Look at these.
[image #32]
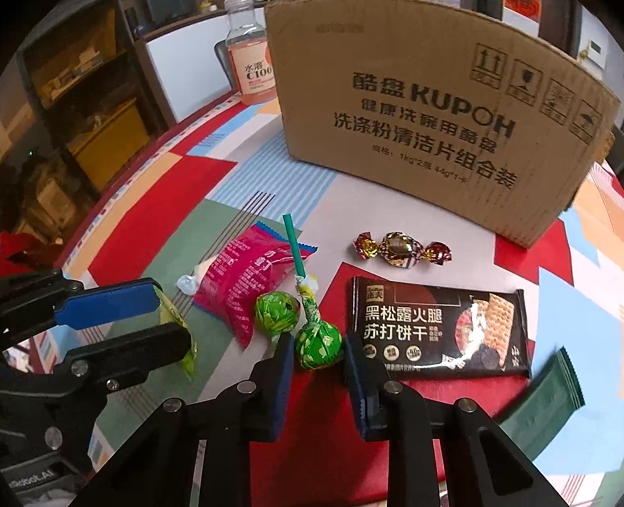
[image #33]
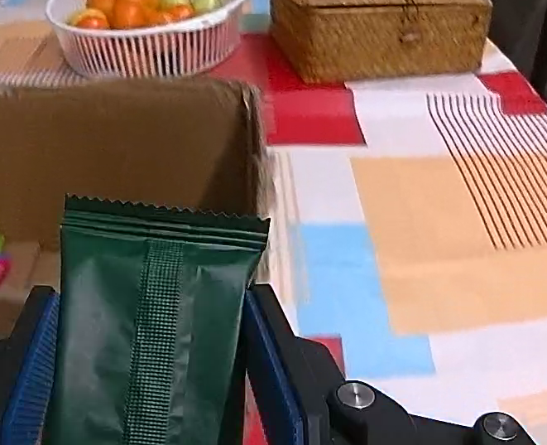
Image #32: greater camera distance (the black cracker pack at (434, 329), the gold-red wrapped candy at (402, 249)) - The gold-red wrapped candy
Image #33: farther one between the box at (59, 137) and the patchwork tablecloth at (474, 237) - The patchwork tablecloth
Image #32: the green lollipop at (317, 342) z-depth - 106 mm
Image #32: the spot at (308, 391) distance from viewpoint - 122 mm
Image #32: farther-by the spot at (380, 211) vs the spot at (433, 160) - 37 mm
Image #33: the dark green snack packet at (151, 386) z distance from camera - 108 mm
